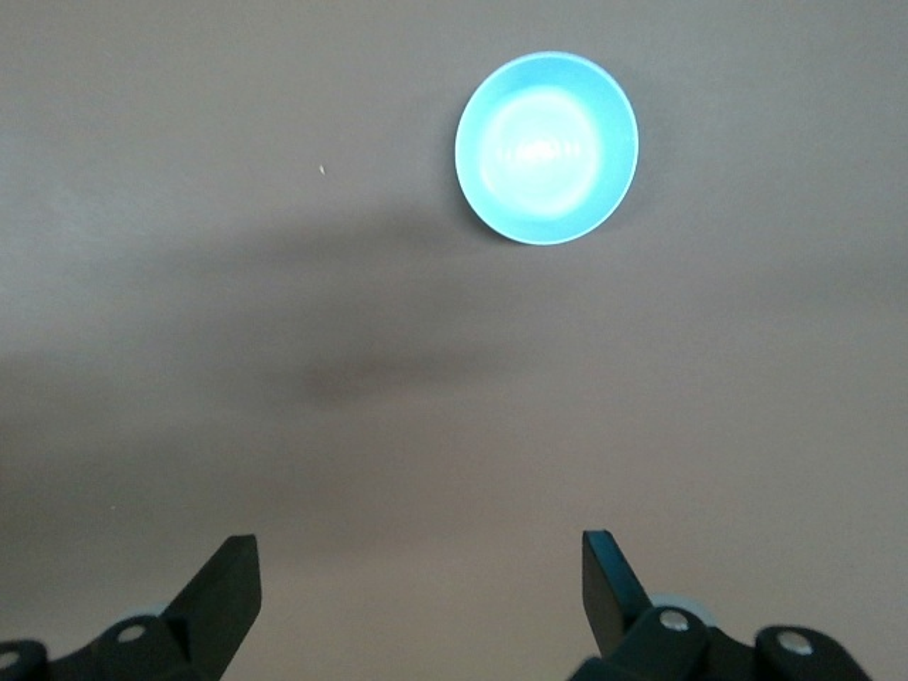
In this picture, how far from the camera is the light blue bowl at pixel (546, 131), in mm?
393
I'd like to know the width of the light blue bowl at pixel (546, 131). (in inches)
4.8
